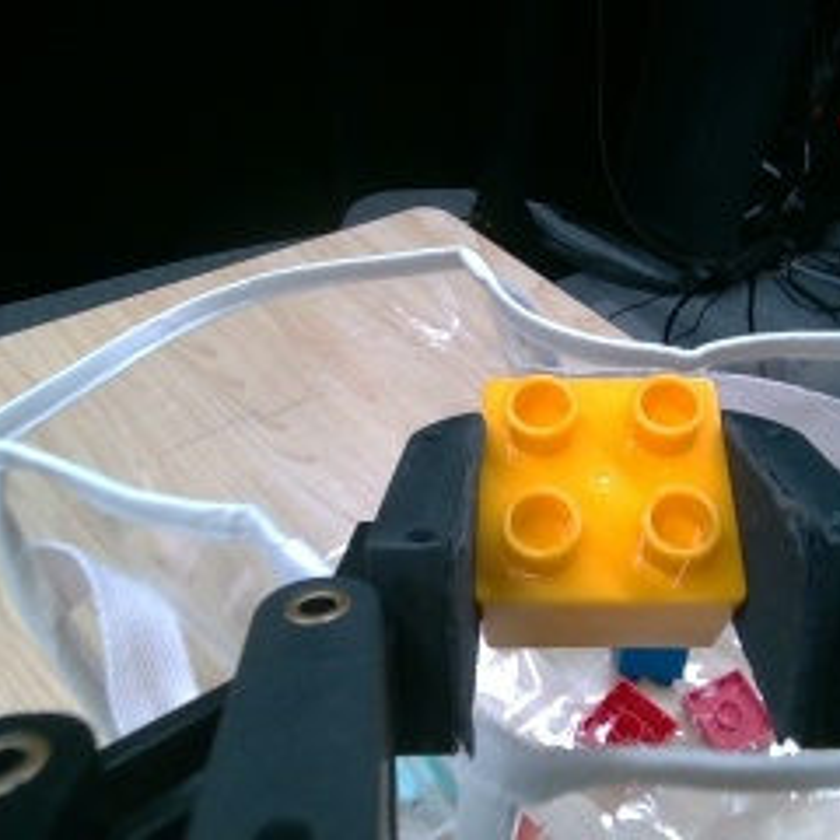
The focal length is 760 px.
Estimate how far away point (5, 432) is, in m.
0.21
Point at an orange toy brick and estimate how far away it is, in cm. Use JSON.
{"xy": [607, 537], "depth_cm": 9.2}
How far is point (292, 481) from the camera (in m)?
0.42
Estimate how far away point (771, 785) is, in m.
0.13
